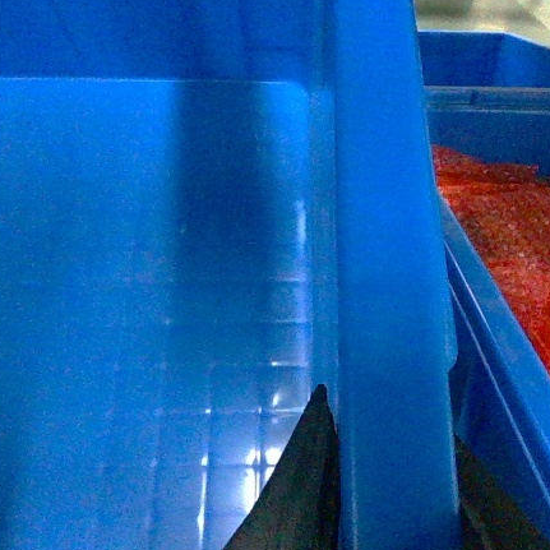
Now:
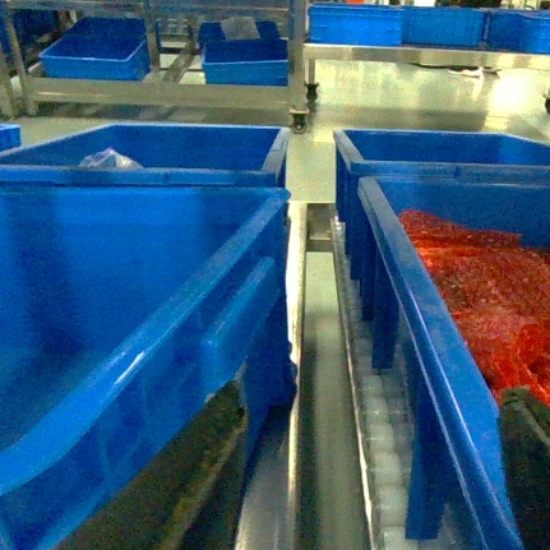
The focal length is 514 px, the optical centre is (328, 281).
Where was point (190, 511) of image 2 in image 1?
on the gripper
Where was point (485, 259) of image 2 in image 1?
[504, 199]
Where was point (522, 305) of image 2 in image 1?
[545, 252]
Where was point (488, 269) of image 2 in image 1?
[508, 211]
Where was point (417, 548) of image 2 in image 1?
hidden
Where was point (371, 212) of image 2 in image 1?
hidden
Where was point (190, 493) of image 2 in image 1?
on the gripper
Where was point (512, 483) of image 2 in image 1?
on the gripper
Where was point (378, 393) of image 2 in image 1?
hidden
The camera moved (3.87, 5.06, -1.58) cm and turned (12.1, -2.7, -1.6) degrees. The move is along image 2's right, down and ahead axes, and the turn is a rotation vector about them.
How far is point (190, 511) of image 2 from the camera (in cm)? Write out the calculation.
Match in image 1: it moves with the camera, so can't triangulate
Depth ≈ 6.7 cm
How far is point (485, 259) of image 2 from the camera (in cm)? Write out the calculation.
Match in image 1: (504, 199)
Lens distortion: small
With the camera's turn undone = (504, 199) rotated by (-12.1, 2.7, 1.6) degrees = (530, 313)
Disparity in y = 313 − 259 = 54 px
Pixels from centre = 313 − 281 = 32 px
Depth = (focal length × move down − pixels from centre × move ahead) ÷ disparity = (514 × 5.06 − 32 × (-1.58)) ÷ 54 = (2600.84 − (-50.56)) ÷ 54 = 2651.4 ÷ 54 = 49.1 cm
